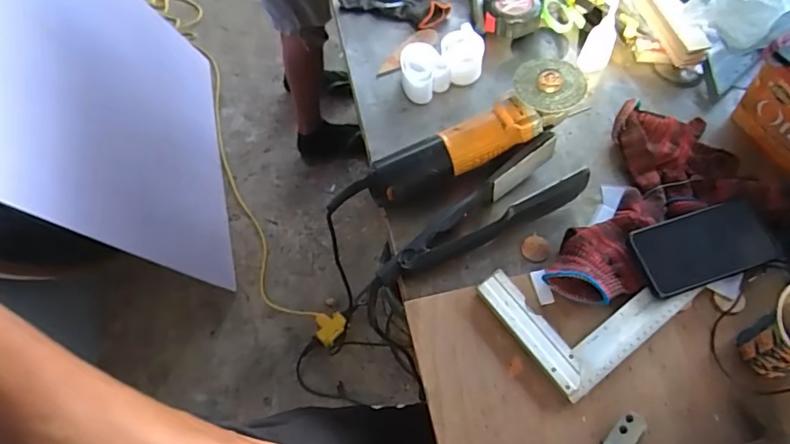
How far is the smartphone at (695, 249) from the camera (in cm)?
55.8
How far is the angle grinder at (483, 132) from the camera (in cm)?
61.0
